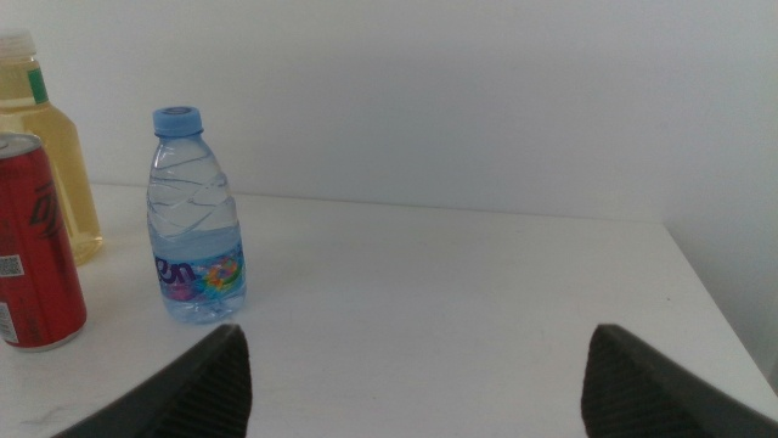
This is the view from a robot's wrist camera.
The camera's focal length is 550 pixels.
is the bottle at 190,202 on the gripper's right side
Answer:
nope
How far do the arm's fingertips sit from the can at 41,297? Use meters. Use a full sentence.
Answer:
The gap between the jaw tips and the can is about 0.371 meters.
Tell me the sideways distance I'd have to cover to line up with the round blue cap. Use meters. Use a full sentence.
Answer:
The horizontal offset in the image from the tool tip to the round blue cap is 0.154 meters left.
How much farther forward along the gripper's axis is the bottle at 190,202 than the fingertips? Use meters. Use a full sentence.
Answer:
Moving straight along its axis, the tool tip reaches the level of the bottle at 190,202 after 0.275 meters.
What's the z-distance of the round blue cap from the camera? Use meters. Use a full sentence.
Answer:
The scene depth at the round blue cap is 0.382 meters.
